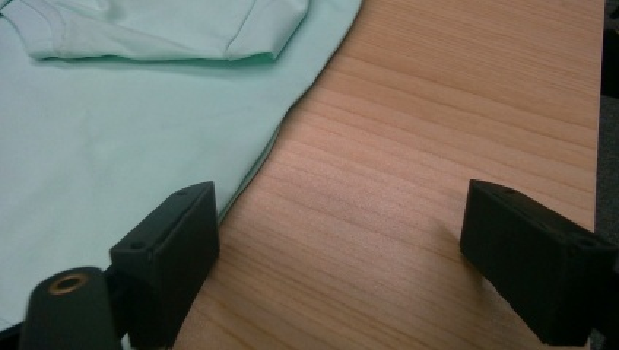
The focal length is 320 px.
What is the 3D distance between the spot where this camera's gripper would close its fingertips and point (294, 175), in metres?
0.016

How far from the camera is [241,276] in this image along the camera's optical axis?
9.9 centimetres

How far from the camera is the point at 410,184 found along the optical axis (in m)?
0.114

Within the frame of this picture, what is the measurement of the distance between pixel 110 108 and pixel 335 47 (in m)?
0.102

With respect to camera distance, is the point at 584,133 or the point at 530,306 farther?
the point at 584,133

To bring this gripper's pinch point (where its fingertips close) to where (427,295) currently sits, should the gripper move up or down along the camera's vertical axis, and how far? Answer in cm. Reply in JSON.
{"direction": "down", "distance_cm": 3.0}

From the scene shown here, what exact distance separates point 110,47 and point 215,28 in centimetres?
4.9

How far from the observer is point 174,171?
115mm

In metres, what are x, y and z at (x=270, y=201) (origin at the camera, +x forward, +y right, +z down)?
(0.111, -0.013, 0.010)

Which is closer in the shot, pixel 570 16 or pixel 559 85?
pixel 559 85

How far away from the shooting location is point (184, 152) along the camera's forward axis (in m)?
0.119

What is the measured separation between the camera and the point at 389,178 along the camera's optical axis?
115 millimetres

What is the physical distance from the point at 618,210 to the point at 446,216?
0.771 m

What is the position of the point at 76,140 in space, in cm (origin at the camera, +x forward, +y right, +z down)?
(12.3, -9.1, -1.3)

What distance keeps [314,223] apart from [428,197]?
0.041 meters

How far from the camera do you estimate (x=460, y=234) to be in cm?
10.2

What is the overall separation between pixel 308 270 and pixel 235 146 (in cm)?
5.3

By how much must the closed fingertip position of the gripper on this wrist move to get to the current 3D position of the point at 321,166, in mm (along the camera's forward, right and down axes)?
(5, -4, -9)

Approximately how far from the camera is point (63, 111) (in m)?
0.130

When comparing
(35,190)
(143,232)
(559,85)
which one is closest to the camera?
(143,232)

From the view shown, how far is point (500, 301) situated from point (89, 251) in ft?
0.422

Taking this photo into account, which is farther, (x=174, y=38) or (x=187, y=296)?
(x=174, y=38)

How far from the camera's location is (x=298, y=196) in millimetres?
112

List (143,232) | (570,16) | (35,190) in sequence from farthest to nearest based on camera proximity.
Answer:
(570,16), (35,190), (143,232)

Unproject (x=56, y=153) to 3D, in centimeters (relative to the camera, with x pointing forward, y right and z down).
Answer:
(12.0, -9.6, -0.8)

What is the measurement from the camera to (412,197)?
111mm

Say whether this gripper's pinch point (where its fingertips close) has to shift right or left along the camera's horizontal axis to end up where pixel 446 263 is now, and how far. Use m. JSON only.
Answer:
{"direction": "right", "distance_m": 0.034}
